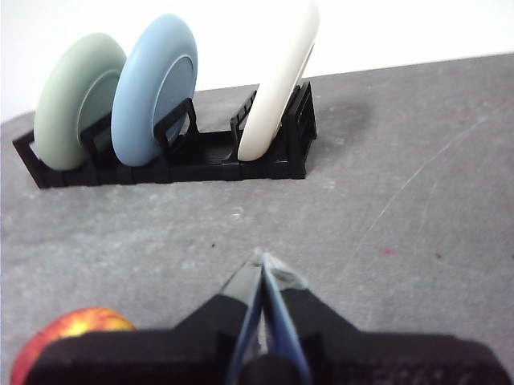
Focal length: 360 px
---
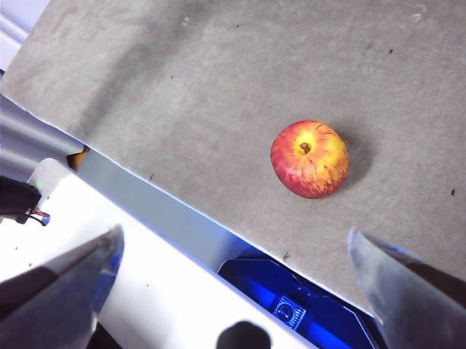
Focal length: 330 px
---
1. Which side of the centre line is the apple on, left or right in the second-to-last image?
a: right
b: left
b
